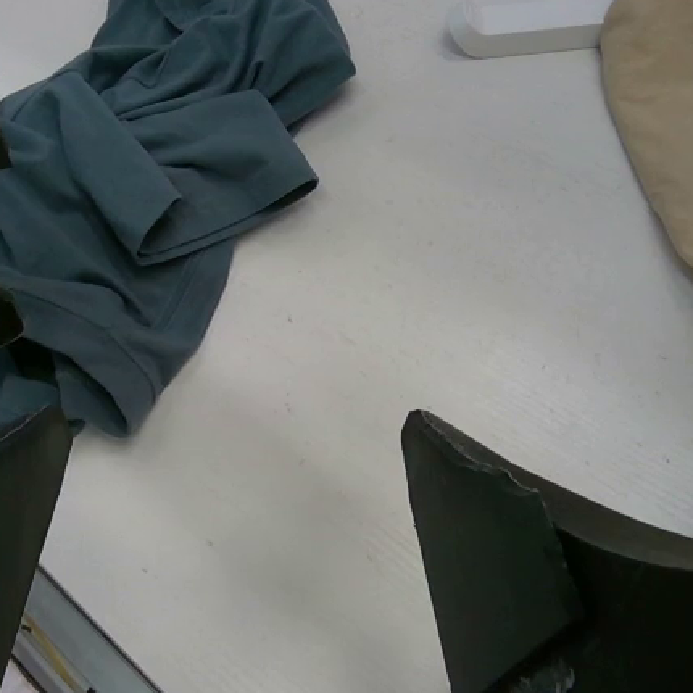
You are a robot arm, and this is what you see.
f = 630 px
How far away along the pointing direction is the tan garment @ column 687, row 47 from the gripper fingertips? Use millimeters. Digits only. 324
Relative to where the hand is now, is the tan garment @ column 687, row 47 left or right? right
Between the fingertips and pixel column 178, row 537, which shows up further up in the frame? The fingertips.
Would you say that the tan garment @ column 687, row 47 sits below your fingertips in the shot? Nope.
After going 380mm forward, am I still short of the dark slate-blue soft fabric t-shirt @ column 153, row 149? Nope.
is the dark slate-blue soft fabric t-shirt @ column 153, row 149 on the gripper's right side Nope.
